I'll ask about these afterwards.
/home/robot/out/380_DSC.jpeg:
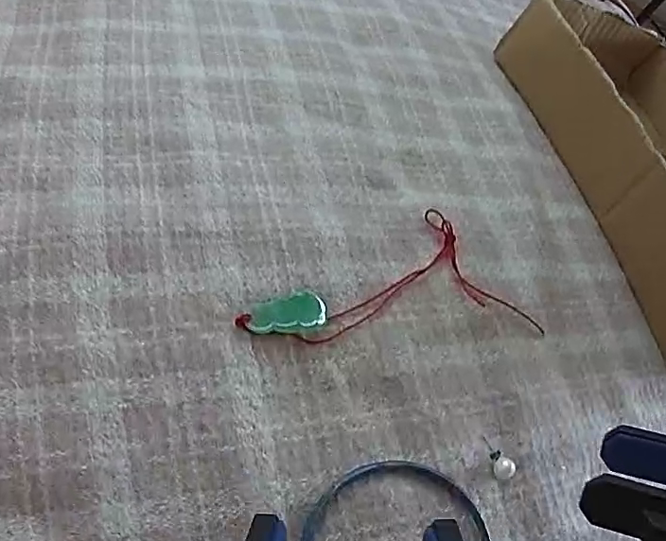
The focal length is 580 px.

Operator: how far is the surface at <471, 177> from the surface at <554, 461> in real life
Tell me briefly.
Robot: approx 15.1 cm
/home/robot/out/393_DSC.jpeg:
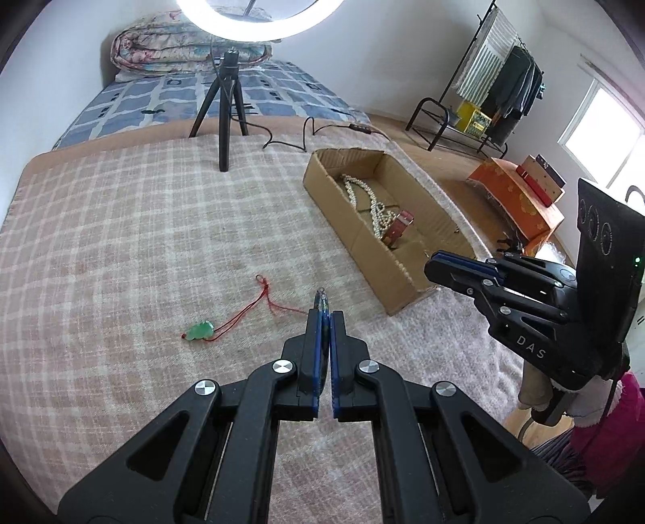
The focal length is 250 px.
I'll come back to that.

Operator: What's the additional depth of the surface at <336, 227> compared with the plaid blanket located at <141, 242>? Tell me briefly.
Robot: 9.7 cm more distance.
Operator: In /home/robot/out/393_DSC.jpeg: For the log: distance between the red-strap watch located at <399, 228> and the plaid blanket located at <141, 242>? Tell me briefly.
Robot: I get 33.5 cm.
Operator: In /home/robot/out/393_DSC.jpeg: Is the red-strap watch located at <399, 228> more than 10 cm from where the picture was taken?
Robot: yes
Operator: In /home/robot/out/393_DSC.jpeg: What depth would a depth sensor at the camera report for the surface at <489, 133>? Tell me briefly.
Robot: 191.5 cm, roughly.
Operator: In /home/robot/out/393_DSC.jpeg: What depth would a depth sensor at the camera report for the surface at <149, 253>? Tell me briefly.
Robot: Roughly 24.2 cm from the viewpoint.
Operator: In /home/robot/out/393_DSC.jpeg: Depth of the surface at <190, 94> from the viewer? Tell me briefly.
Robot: I'd say 56.8 cm.
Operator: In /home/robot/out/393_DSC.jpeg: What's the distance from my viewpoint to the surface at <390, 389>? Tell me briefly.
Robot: I'd estimate 6.7 cm.
